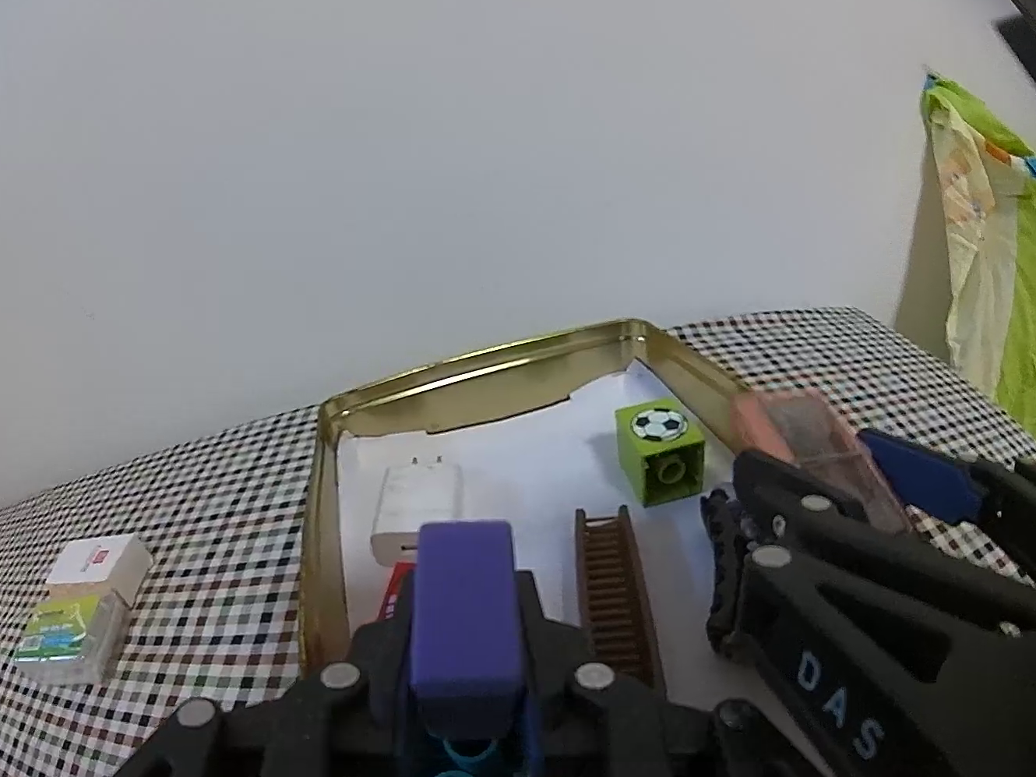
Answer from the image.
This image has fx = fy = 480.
### If I drew a straight line from the white charger at (x=417, y=493) to the purple block at (x=465, y=609), how long would it be? I need it in mm.
Around 131 millimetres

### The purple block at (x=465, y=609) and the white box at (x=114, y=560): which one is nearer to the camera?
The purple block

### I'm about to grab the purple block at (x=465, y=609). How wide is it? I need it in mm.
Around 19 millimetres

### Can you tell how far the white charger at (x=417, y=493) is from the camera? I need it in mm.
Around 211 millimetres

